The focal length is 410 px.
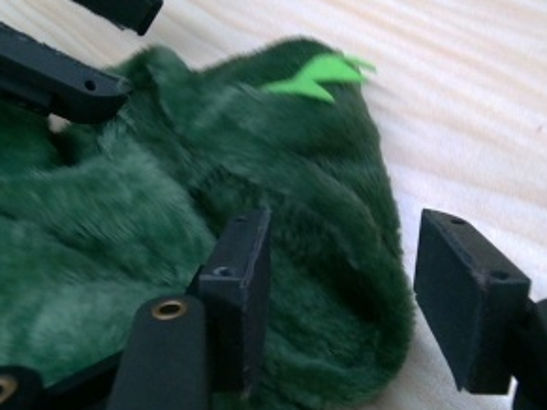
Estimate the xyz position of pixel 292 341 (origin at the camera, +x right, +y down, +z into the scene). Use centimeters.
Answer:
(0.5, 3.8, 11.2)

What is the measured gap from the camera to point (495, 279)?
0.066m

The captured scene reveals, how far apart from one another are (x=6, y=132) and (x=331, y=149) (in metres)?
0.102

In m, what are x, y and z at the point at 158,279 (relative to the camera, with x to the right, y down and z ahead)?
(-0.026, 0.017, 0.095)

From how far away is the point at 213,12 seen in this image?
0.203 meters

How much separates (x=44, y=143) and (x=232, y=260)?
0.095 meters

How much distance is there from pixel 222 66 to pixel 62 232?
0.070 m

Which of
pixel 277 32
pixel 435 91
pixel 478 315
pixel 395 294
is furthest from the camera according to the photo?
pixel 277 32

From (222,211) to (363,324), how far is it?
0.051 metres

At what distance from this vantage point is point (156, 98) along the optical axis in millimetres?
136

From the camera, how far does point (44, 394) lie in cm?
5.5

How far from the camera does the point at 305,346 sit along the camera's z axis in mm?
112

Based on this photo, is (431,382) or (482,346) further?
(431,382)

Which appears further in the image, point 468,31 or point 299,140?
point 468,31

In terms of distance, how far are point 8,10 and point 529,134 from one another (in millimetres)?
264

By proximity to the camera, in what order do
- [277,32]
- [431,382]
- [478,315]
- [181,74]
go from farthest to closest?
[277,32], [181,74], [431,382], [478,315]

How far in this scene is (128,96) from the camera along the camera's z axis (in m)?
0.139

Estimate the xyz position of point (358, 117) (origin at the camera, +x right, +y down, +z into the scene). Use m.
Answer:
(0.024, -0.025, 0.114)

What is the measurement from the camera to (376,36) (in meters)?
0.177

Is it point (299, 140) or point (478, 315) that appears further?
point (299, 140)

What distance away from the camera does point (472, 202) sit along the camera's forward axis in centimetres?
13.6

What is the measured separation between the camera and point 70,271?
0.368 ft
